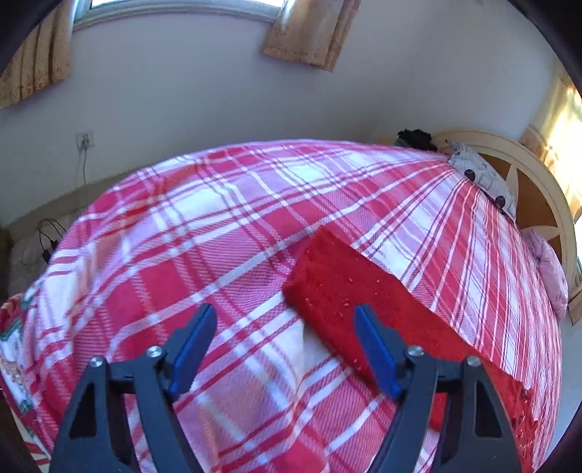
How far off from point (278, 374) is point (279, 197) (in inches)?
6.82

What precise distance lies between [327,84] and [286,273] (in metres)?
1.323

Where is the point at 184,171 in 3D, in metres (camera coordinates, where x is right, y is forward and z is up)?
(-0.113, 0.223, 0.087)

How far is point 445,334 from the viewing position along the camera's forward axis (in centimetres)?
18.7

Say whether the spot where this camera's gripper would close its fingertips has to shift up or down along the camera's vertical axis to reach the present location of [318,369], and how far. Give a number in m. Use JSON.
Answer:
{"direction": "down", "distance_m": 0.050}

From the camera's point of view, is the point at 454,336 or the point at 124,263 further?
the point at 454,336

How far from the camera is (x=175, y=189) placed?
200 millimetres

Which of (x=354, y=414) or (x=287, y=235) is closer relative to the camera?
(x=354, y=414)

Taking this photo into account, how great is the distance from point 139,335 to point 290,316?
0.105 meters

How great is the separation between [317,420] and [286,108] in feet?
4.213

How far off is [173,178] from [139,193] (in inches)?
1.68

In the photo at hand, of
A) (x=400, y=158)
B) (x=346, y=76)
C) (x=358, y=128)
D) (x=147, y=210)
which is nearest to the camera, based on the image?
(x=147, y=210)

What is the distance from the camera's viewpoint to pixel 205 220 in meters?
0.185

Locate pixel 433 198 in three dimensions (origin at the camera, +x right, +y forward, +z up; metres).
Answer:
(0.333, 0.411, 0.113)

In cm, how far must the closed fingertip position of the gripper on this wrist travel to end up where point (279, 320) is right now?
2.5

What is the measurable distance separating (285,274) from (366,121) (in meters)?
1.796

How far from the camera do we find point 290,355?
135 millimetres

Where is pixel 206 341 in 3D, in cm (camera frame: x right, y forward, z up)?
(-3.7, 9.3, -4.3)

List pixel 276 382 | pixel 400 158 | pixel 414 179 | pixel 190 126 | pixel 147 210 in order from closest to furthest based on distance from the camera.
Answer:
pixel 276 382 < pixel 147 210 < pixel 414 179 < pixel 400 158 < pixel 190 126

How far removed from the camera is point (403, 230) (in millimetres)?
281

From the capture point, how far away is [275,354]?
0.132m

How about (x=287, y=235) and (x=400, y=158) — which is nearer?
(x=287, y=235)

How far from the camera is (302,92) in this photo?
1.003 m

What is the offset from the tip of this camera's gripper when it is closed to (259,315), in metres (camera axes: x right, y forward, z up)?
(-0.017, 0.018, -0.012)

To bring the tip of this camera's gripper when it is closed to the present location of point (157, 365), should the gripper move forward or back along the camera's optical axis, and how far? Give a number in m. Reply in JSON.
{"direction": "back", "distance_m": 0.069}

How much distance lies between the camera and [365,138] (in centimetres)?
168.2

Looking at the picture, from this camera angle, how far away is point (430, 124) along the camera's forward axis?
4.241 ft
